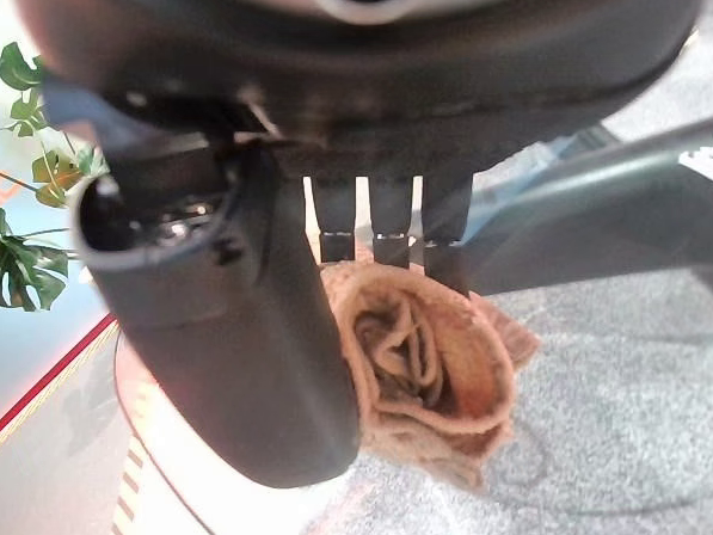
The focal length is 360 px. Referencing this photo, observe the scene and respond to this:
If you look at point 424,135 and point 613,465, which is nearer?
point 424,135

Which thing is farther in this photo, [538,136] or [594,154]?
[594,154]

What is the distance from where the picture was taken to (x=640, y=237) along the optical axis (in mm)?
178

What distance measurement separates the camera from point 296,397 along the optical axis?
2.59 inches

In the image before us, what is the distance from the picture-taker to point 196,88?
0.148 feet

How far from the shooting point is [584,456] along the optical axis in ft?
0.470

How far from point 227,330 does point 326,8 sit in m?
0.044

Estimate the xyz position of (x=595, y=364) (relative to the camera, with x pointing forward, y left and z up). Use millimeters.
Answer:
(158, -104, -43)

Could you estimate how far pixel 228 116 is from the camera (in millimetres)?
49

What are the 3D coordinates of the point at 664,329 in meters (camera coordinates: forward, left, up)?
(0.152, -0.129, -0.026)

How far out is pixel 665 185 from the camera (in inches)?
6.71

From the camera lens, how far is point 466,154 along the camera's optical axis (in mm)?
61

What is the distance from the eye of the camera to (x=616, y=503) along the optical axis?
13.2cm

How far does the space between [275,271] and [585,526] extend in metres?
0.158

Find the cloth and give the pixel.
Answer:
(422, 366)

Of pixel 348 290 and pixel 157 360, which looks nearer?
pixel 157 360

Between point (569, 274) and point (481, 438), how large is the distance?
0.141 m

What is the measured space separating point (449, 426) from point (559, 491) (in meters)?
0.095
